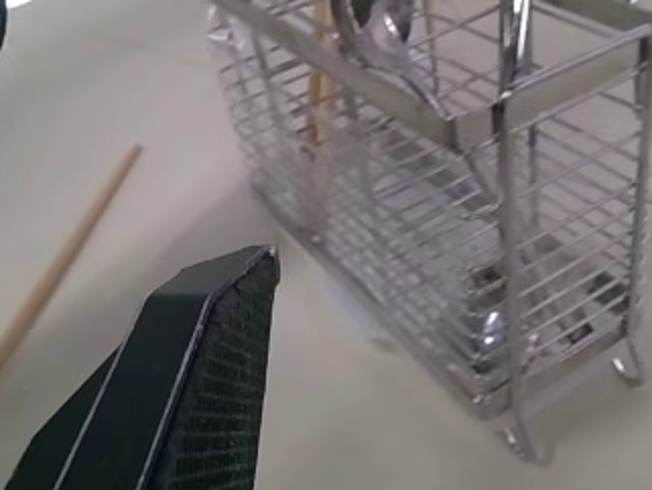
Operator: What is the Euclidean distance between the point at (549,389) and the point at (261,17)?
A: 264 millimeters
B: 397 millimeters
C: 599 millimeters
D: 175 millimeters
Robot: D
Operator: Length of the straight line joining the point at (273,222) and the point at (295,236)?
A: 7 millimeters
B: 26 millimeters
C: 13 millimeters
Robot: B
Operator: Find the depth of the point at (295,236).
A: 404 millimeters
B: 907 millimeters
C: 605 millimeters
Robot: A
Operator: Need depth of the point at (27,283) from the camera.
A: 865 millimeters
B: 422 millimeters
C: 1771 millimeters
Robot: B
